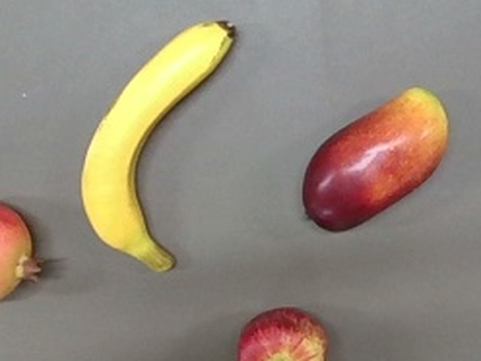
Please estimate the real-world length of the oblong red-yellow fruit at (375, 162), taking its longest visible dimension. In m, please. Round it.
0.11

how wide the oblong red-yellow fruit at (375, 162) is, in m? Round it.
0.06

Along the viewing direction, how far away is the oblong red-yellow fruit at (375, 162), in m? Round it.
0.51

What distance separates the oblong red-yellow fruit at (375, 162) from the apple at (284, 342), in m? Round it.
0.14

